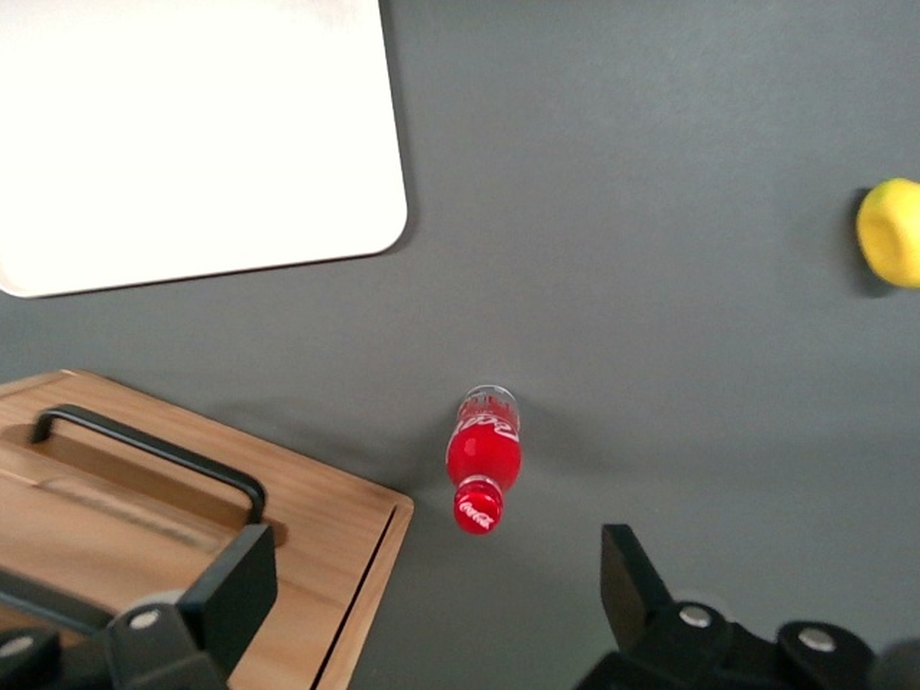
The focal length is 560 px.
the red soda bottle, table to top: 0.184 m
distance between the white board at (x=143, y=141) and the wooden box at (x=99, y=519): 0.303 m
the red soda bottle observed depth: 0.342 m
